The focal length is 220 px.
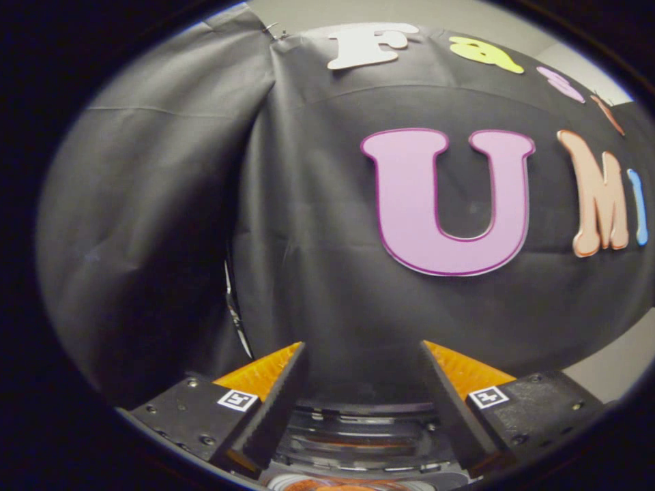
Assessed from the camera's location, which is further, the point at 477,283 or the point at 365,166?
the point at 365,166

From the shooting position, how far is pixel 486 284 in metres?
0.306

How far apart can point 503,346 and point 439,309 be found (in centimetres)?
17.6

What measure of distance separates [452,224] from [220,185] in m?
0.386

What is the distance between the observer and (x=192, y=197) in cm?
27.1

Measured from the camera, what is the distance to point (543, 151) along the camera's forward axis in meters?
0.235

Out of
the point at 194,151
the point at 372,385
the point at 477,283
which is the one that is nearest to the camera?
the point at 194,151

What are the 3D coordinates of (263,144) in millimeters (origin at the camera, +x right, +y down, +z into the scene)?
(-129, -216, 373)

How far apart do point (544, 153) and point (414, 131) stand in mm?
271

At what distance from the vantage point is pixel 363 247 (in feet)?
1.253

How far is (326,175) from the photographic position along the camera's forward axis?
398mm

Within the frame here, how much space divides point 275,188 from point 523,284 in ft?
1.625

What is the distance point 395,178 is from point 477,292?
27.0 cm

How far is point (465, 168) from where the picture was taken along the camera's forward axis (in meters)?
0.309

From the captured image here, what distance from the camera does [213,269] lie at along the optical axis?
339 mm

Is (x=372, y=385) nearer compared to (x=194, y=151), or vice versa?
(x=194, y=151)

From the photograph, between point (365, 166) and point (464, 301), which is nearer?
point (464, 301)

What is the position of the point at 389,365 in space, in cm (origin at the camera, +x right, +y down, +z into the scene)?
(11.0, 26.8, 36.5)

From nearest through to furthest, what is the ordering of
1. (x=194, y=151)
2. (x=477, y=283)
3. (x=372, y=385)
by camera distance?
(x=194, y=151) → (x=477, y=283) → (x=372, y=385)

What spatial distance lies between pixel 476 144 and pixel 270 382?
45.0cm

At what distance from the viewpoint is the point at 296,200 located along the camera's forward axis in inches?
15.90

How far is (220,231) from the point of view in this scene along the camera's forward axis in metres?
0.343

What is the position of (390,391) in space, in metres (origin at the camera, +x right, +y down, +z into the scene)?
(0.113, 0.343, 0.353)
